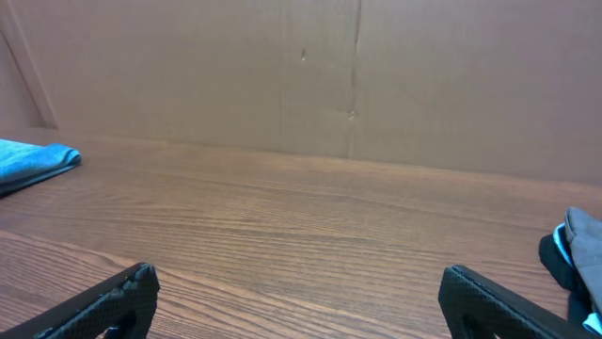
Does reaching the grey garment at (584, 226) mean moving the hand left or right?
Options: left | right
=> right
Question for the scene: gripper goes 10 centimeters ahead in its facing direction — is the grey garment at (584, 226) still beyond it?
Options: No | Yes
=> Yes
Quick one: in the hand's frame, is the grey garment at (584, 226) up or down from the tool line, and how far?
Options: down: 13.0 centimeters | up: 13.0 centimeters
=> down: 13.0 centimeters
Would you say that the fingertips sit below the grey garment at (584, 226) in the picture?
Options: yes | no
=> yes
